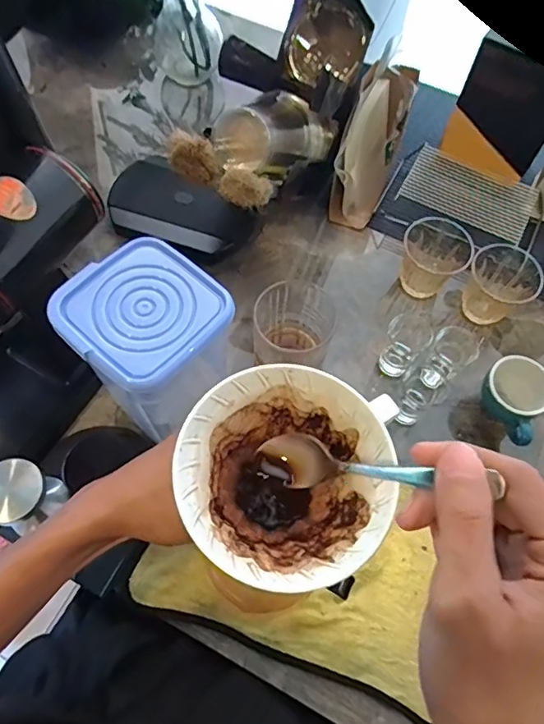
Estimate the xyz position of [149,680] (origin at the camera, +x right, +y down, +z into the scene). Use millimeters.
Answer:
(-89, 233, 383)

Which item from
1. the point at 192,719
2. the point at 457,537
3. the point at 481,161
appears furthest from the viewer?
the point at 481,161

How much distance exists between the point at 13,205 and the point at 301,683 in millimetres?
453

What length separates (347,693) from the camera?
446 mm

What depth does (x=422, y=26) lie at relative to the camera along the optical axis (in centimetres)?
73.8

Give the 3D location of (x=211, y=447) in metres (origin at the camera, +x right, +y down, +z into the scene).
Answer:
(-0.033, 0.047, 0.290)

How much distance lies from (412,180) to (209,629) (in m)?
0.55

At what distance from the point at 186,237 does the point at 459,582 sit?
53.1 cm

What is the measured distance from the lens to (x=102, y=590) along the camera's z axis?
0.47 metres

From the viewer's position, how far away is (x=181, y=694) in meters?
0.39

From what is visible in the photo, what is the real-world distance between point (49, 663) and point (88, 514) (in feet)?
0.63

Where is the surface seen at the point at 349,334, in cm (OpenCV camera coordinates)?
(9.0, -3.2, 60.8)

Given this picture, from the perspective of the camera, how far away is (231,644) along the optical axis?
46.1 centimetres

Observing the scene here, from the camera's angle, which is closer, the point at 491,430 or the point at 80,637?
the point at 80,637

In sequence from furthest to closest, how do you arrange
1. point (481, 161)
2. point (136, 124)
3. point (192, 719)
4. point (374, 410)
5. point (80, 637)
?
point (136, 124)
point (481, 161)
point (80, 637)
point (192, 719)
point (374, 410)

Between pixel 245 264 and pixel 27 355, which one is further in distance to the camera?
pixel 245 264

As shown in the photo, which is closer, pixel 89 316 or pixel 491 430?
pixel 89 316

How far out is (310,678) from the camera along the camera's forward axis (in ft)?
1.48

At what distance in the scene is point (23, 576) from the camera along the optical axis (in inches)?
11.98

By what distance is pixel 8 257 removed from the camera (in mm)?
409

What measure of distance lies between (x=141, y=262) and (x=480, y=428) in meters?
0.38

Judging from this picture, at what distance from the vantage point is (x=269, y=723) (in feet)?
1.32

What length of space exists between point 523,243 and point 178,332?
1.601 feet
